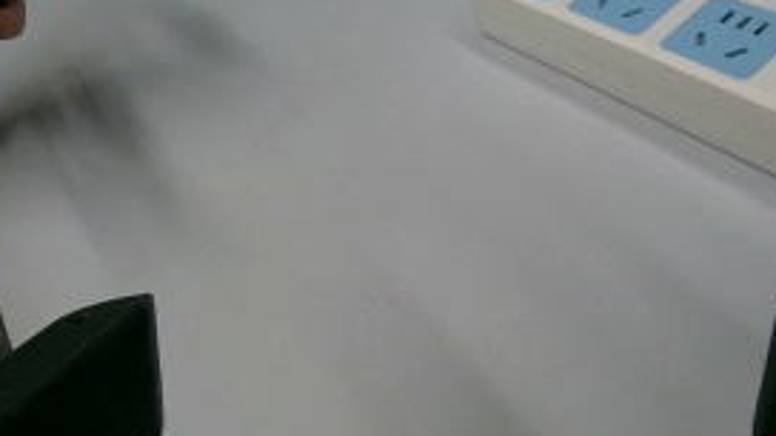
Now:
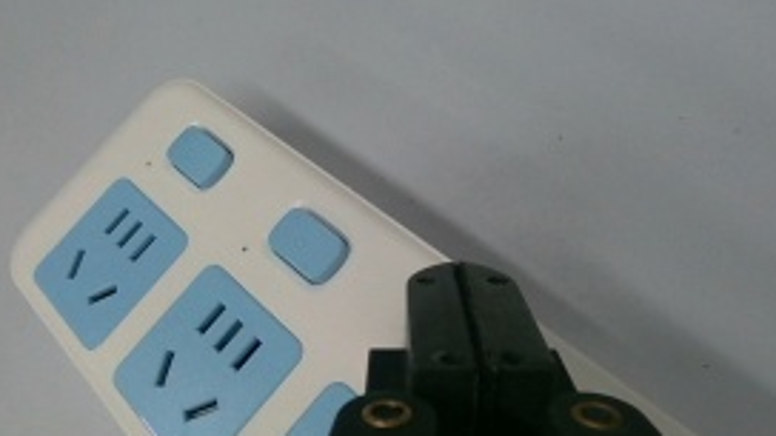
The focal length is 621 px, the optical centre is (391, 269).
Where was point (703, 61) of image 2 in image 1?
out of view
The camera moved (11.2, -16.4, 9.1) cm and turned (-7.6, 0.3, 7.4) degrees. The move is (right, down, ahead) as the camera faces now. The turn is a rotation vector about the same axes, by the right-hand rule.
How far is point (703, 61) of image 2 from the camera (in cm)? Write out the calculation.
In image 1: out of view, so can't triangulate
Estimated depth ≈ 14.6 cm
